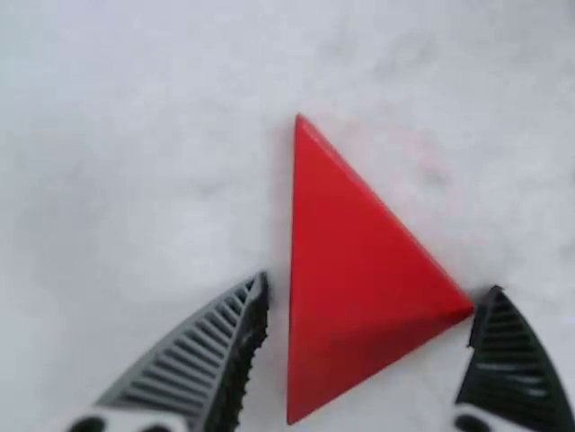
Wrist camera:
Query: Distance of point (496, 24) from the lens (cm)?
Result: around 9.0 centimeters
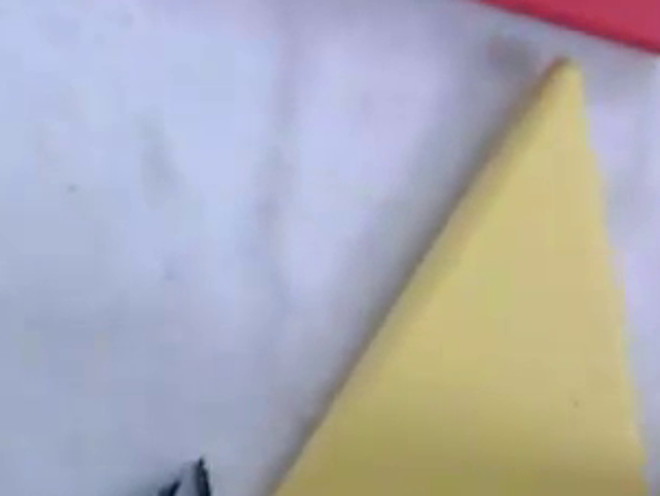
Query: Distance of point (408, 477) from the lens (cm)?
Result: around 11.9 centimeters
